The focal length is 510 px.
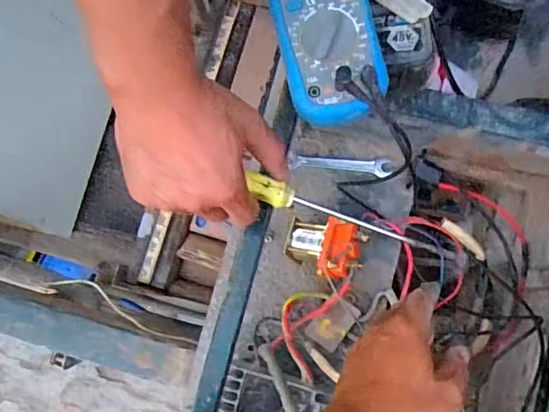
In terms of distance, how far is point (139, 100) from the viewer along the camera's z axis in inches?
13.18

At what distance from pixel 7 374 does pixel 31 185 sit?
58.1 centimetres

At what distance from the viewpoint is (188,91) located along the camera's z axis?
0.329 m

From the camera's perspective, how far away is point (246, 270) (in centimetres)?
44.8

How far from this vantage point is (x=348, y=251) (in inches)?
20.22

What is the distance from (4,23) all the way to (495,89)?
695 mm

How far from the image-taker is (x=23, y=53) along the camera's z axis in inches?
31.43

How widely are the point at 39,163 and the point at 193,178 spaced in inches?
23.92

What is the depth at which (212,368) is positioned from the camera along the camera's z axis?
0.440 m

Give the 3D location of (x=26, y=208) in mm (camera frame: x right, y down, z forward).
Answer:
(-414, 3, 841)

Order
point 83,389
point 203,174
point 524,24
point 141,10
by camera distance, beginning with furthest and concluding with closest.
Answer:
point 83,389 → point 524,24 → point 203,174 → point 141,10

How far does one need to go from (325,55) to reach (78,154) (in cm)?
64.6

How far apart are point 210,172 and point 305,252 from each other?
212 mm

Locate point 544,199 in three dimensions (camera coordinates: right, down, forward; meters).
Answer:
(0.293, -0.007, 0.560)

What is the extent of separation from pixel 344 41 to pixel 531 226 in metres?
0.335

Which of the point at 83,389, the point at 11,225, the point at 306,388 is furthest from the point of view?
the point at 83,389

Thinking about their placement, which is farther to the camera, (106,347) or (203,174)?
(106,347)

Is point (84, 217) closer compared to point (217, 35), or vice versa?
point (217, 35)

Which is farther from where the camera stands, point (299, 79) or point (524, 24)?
point (524, 24)

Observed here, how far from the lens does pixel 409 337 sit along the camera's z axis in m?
0.360

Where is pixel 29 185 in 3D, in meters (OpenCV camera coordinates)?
(-0.411, -0.035, 0.846)

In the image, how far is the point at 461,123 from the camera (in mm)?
452

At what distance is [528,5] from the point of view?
0.570 meters
